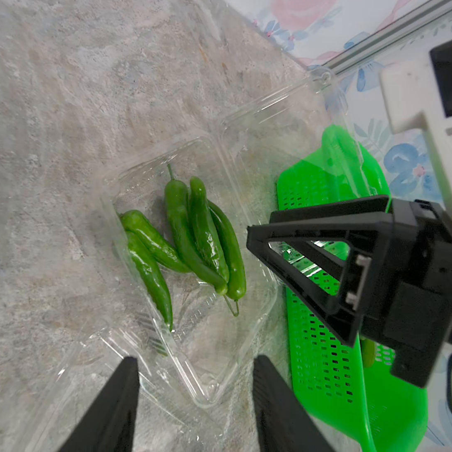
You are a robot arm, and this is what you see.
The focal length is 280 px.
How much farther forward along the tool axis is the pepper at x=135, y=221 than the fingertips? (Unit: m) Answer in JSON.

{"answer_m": 0.129}

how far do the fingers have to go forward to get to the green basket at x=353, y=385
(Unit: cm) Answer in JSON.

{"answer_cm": 10.9}

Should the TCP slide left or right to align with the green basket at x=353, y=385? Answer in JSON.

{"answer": "right"}

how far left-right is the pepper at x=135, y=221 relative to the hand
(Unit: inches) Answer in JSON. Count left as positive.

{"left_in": 1.9}

